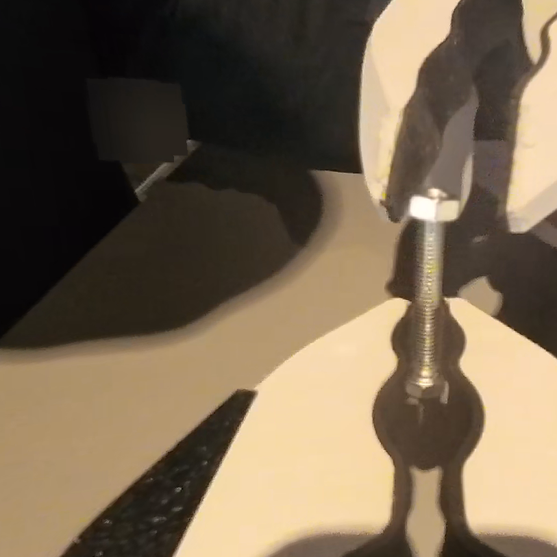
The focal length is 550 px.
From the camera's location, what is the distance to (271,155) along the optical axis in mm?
360

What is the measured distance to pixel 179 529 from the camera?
0.073 metres

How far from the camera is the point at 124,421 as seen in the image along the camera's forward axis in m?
0.232

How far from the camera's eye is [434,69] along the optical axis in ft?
0.419

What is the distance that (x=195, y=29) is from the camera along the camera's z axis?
0.340 metres

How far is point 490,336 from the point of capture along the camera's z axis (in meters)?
0.101
